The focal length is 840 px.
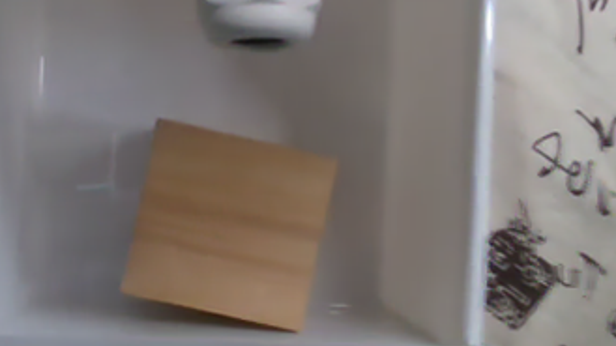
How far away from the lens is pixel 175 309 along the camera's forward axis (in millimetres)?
298

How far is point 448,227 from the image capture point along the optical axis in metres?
0.281

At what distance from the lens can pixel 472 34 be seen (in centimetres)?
26.9

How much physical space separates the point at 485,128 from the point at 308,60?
0.101 meters

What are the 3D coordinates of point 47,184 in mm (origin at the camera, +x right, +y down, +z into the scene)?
(-101, 4, 322)

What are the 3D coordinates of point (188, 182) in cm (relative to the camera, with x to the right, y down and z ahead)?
(-3.8, 0.3, 27.0)

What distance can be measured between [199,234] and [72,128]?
8.8cm

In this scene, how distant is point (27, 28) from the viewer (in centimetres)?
31.4

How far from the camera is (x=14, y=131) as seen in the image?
0.287 metres

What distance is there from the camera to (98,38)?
328mm

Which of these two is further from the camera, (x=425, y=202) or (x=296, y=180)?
(x=425, y=202)

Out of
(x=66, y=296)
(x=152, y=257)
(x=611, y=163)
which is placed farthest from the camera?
(x=611, y=163)

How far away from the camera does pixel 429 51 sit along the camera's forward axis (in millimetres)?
312

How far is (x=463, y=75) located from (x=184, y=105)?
0.370ft

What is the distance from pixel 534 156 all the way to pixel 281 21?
204 millimetres

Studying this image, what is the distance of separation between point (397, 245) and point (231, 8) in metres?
0.184

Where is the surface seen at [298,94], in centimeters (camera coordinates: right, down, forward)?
(-0.4, -3.1, 34.2)

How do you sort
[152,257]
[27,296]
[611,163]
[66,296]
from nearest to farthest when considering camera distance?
1. [152,257]
2. [27,296]
3. [66,296]
4. [611,163]

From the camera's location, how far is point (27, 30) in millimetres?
314

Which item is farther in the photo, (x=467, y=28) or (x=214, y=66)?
(x=214, y=66)

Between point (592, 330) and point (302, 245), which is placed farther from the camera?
point (592, 330)

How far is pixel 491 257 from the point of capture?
0.354 metres

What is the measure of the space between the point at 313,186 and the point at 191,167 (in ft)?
0.133
